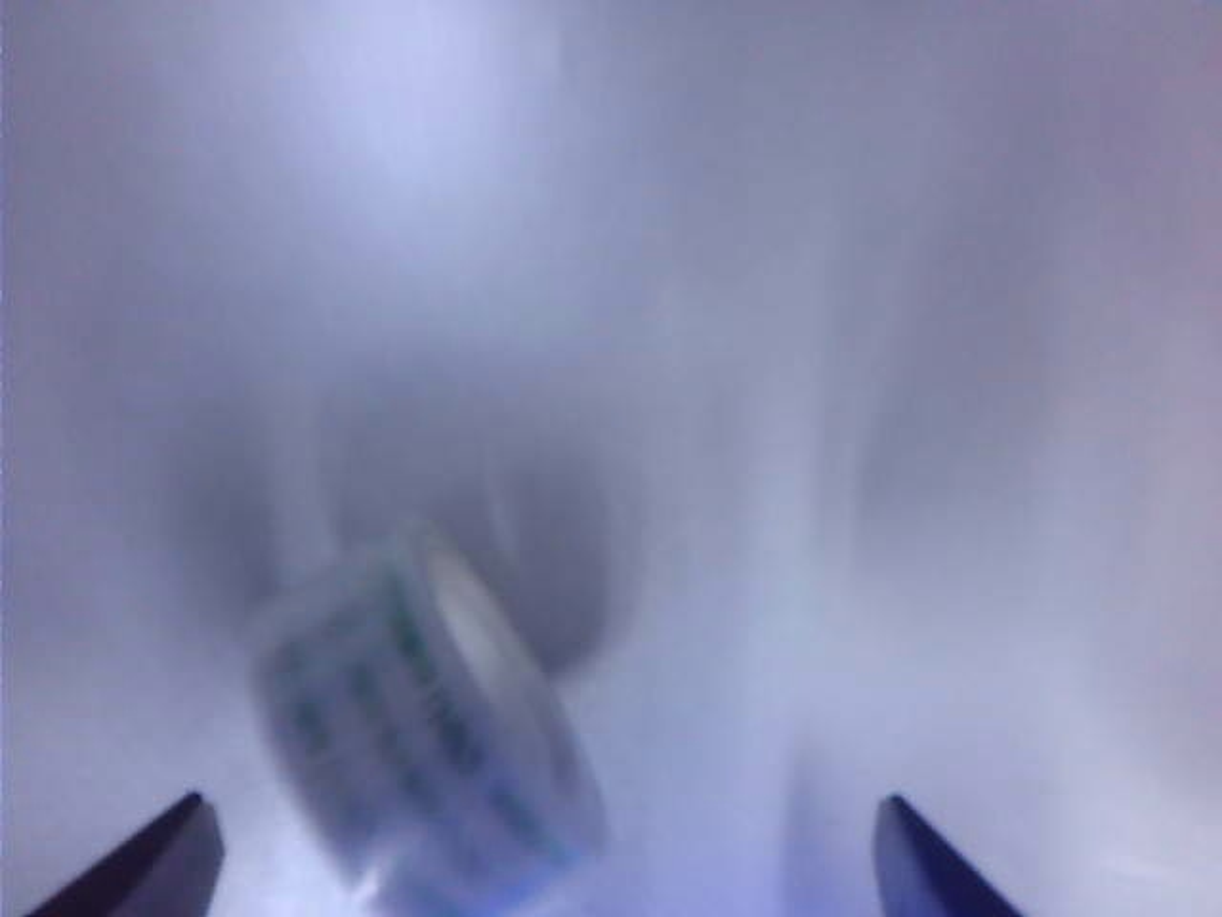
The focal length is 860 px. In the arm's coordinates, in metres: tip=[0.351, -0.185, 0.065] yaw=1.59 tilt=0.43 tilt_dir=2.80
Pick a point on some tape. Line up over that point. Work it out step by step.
Tape: pixel (422, 717)
Spot straight below the gripper: (541, 803)
Error right in the image ≈ -0.013 m
Error up in the image ≈ 0.010 m
Image right, in the arm's axes = (cos(yaw), sin(yaw)) = (cos(1.59), sin(1.59)) = (-0.019, 1.000)
Image up, in the arm's axes = (-sin(yaw), cos(yaw)) = (-1.000, -0.019)
Move = error right · image right + error up · image up = -0.013 · (-0.019, 1.000) + 0.010 · (-1.000, -0.019) = (-0.010, -0.013) m
Goal = tip + move = (0.351, -0.185) + (-0.010, -0.013) = (0.341, -0.198) m
Distance to move = √((-0.010)² + (-0.013)²) = 0.016 m
Already lined up (within 0.02 m)? 0.016 < 0.02, so yes
